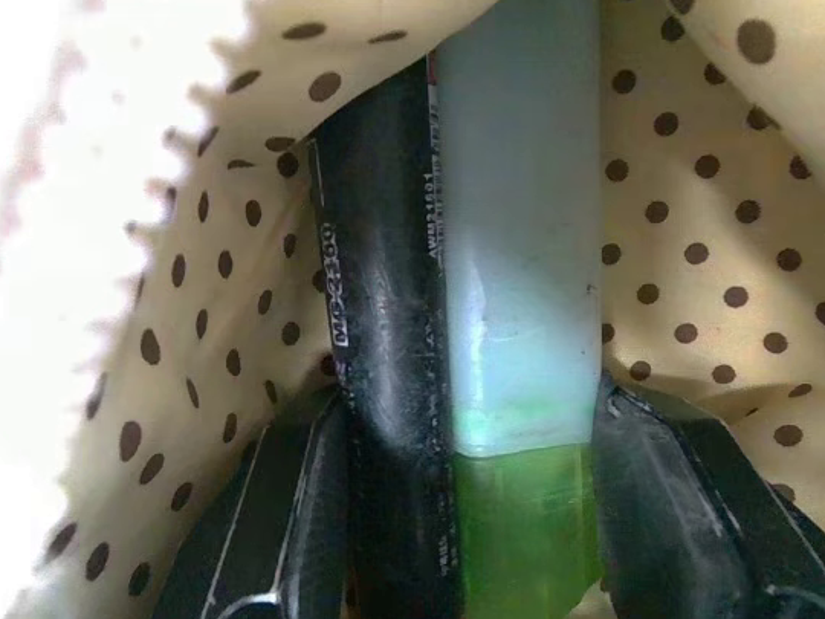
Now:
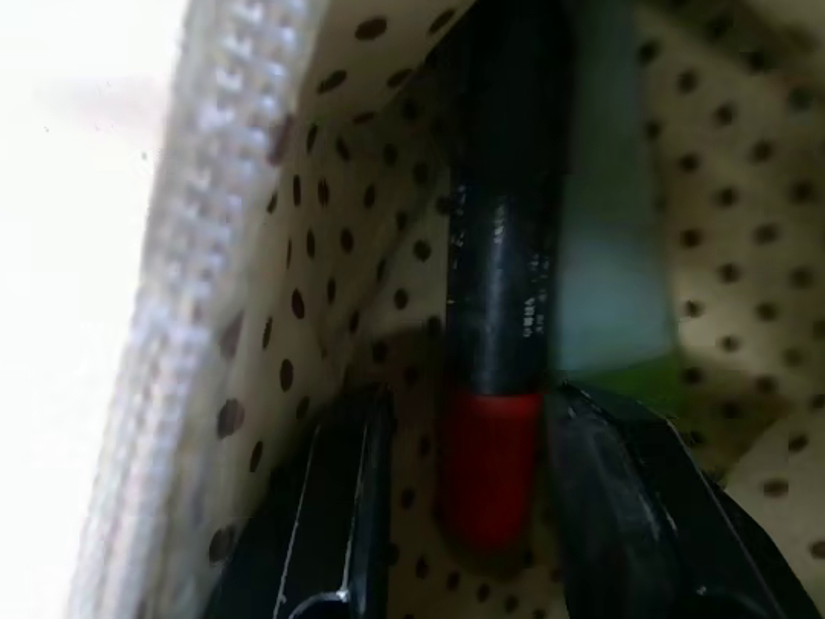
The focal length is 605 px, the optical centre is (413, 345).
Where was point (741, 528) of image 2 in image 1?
on the gripper
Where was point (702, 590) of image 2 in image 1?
on the gripper
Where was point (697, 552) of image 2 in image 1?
on the gripper
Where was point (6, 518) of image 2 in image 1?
out of view
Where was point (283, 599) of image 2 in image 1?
on the gripper
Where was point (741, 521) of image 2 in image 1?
on the gripper
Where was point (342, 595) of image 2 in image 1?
on the gripper
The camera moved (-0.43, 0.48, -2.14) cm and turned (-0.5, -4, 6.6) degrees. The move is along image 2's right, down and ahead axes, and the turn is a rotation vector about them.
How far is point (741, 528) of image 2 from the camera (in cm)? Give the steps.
Same point in image 1: it moves with the camera, so can't triangulate
Depth ≈ 6.2 cm
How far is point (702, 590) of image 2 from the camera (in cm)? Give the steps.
Same point in image 1: it moves with the camera, so can't triangulate
Depth ≈ 5.7 cm
